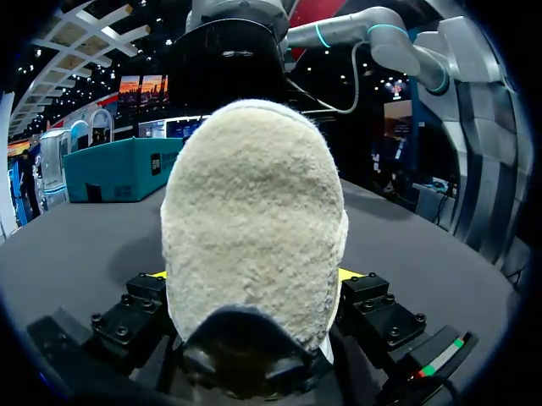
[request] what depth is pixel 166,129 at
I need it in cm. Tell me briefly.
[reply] Pixel 166,129 is at a depth of 421.3 centimeters.
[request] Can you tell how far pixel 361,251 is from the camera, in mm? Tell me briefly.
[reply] Pixel 361,251 lies at roughly 186 millimeters from the camera.
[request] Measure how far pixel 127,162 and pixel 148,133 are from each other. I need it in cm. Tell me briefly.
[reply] The distance of pixel 127,162 from pixel 148,133 is about 522.2 centimeters.
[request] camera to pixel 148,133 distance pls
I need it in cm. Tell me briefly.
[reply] Pixel 148,133 has a depth from the camera of 410.0 centimeters.
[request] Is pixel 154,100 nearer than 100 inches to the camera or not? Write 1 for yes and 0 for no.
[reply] 0
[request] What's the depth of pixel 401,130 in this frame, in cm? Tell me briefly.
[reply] The distance from the camera to pixel 401,130 is 222.2 centimeters.
